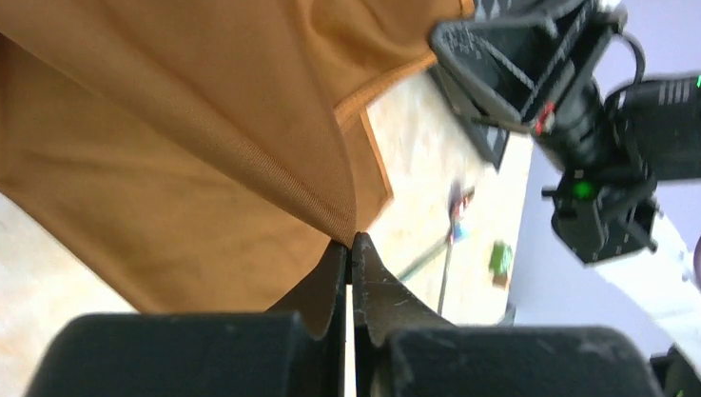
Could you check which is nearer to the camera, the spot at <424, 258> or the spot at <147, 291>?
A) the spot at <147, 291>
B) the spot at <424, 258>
A
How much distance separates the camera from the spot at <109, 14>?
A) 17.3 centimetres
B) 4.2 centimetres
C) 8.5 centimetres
A
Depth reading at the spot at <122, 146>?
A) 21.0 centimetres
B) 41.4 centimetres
A
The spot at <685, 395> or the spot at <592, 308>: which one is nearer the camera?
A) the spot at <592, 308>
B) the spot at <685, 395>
B
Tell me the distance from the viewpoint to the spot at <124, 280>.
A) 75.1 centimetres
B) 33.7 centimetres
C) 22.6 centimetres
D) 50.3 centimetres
C
